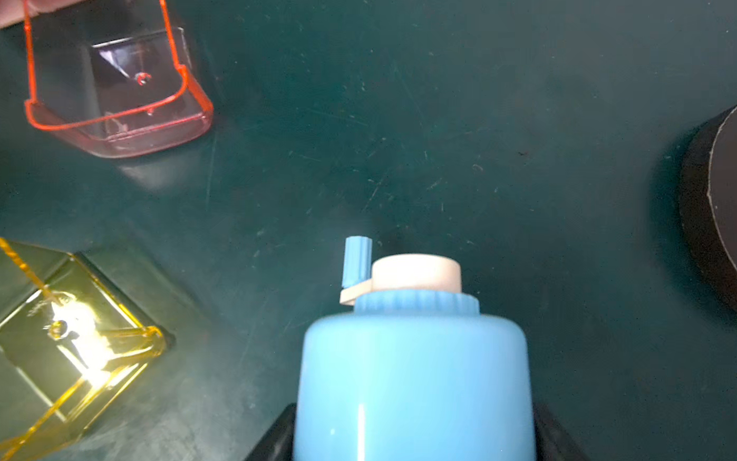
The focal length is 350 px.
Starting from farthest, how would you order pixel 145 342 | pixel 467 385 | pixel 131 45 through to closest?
1. pixel 131 45
2. pixel 145 342
3. pixel 467 385

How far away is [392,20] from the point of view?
7.74 inches

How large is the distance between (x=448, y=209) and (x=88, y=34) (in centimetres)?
19.3

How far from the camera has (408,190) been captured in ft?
0.59

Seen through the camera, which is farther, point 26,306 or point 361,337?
point 26,306

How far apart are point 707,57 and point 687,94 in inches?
1.27

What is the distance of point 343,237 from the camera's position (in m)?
0.17

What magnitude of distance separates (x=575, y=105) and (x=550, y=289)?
3.94 inches

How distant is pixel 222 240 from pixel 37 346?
0.08 metres

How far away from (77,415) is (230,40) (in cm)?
16.6

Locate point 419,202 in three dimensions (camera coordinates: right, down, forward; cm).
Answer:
(2.7, -1.4, 17.8)

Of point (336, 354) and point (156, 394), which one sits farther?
point (156, 394)

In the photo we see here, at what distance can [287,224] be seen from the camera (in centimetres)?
17.3

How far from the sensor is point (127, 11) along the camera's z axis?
0.616ft

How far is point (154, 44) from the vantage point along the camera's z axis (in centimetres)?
18.6

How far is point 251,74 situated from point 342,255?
9.8cm

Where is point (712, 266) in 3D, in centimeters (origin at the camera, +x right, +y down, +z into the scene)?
(18.1, 1.8, 16.8)

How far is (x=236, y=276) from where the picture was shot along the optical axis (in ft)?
0.55

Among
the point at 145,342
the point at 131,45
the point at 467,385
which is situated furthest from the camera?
the point at 131,45

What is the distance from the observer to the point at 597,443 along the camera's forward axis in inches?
6.25

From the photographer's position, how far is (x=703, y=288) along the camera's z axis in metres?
0.17

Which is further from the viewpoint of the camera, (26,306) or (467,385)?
(26,306)

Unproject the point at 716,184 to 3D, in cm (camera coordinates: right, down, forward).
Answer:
(18.2, -2.2, 16.5)
